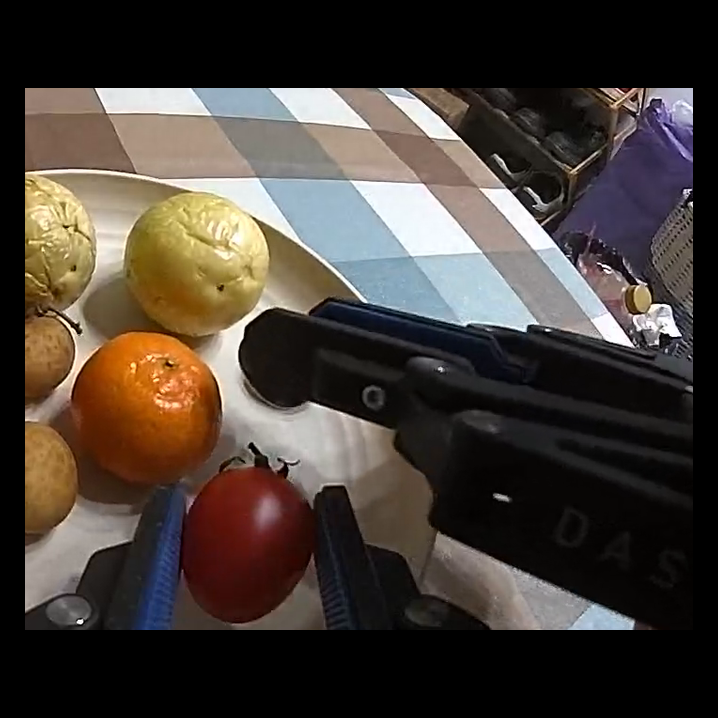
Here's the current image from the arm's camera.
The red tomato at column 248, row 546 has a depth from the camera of 4.5in.
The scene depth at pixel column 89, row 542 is 6.1in.
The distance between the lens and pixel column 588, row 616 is 9.3in.
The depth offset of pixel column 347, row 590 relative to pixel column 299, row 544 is -1.4in.
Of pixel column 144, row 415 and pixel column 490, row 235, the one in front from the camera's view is pixel column 144, row 415.
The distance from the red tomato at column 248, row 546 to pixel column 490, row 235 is 14.0in.
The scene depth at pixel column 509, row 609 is 8.6in.
